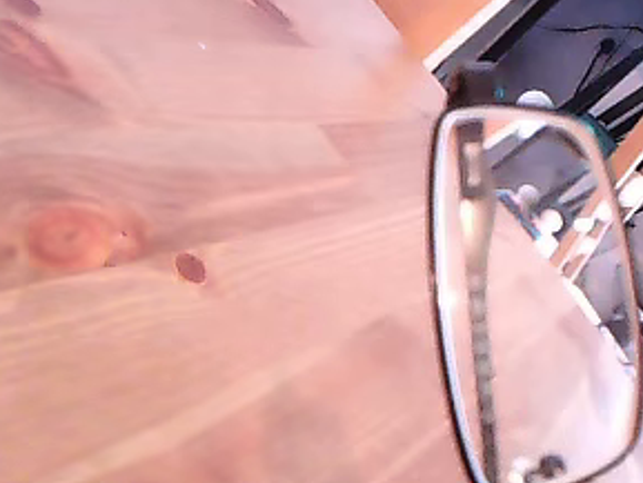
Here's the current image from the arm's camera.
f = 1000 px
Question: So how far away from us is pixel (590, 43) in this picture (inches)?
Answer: 132.8

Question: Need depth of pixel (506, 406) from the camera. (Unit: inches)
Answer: 4.8

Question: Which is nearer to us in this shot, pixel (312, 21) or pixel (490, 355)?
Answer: pixel (490, 355)

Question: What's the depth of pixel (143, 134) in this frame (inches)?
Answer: 14.0

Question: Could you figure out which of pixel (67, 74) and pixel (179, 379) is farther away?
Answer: pixel (67, 74)

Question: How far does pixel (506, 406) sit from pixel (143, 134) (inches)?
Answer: 10.0

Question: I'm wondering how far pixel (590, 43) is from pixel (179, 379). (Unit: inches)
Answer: 130.3

